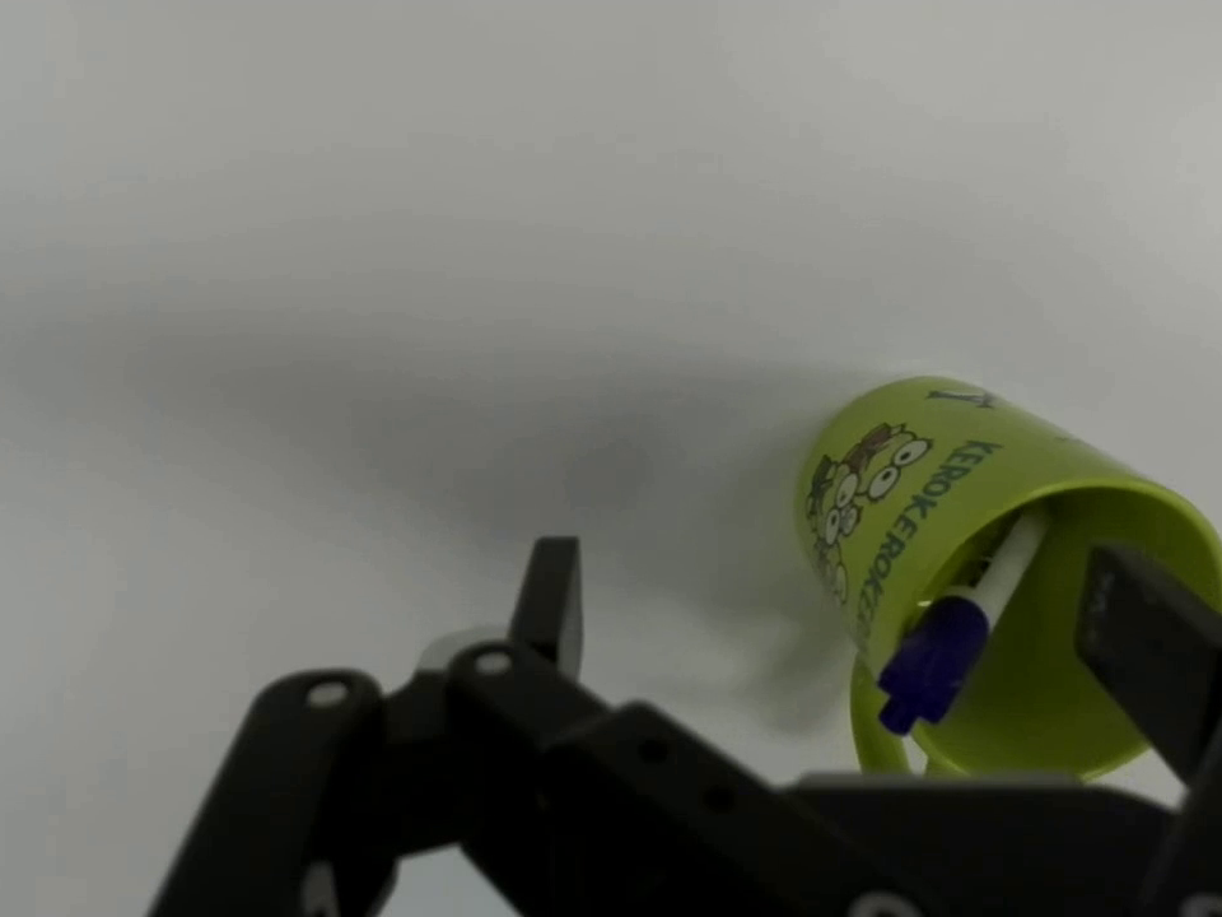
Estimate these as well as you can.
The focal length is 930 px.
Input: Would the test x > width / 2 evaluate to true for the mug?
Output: Yes.
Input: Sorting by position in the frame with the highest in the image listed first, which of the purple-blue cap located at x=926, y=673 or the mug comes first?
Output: The mug.
